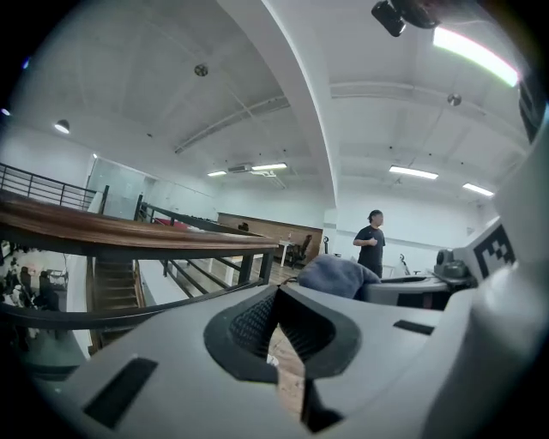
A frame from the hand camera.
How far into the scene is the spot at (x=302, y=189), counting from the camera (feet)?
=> 16.0
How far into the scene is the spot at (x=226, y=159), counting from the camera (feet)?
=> 15.7
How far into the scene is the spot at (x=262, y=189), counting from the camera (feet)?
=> 18.6
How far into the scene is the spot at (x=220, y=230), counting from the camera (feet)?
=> 3.1
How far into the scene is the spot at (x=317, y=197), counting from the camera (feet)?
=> 15.0
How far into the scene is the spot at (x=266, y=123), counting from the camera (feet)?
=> 9.0
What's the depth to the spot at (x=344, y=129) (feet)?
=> 7.9
